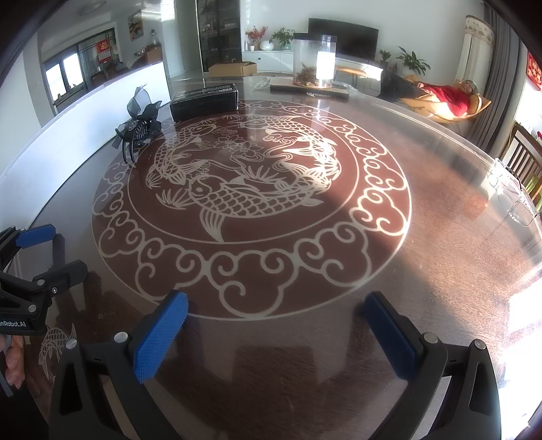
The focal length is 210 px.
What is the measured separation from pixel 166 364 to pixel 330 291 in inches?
4.20

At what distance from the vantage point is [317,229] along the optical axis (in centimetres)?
14.5

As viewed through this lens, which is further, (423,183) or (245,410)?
(423,183)

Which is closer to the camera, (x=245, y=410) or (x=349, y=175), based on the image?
(x=245, y=410)

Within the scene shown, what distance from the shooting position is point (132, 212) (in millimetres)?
156

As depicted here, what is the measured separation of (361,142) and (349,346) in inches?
8.75

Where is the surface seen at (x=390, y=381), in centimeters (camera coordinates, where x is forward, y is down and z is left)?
(8.3, 8.5, -6.6)

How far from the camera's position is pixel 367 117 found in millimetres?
279

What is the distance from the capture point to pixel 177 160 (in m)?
0.199

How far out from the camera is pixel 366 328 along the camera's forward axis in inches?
4.08

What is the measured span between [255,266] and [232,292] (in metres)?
0.022

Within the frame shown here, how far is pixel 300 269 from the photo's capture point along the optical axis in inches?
5.02

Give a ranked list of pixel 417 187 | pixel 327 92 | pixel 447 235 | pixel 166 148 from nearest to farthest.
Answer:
pixel 447 235, pixel 417 187, pixel 166 148, pixel 327 92

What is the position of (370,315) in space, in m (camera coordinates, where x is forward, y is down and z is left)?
(0.099, 0.045, -0.053)

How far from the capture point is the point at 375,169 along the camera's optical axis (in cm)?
19.1

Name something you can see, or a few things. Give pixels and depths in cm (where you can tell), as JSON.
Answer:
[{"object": "clear jar", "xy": [314, 59]}, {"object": "dark glass-topped round table", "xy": [440, 254]}, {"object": "gauze bow", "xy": [140, 124], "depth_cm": 20.0}, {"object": "black rectangular box", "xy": [204, 101], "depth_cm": 24.9}]

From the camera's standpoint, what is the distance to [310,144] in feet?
0.697

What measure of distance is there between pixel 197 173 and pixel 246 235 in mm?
88
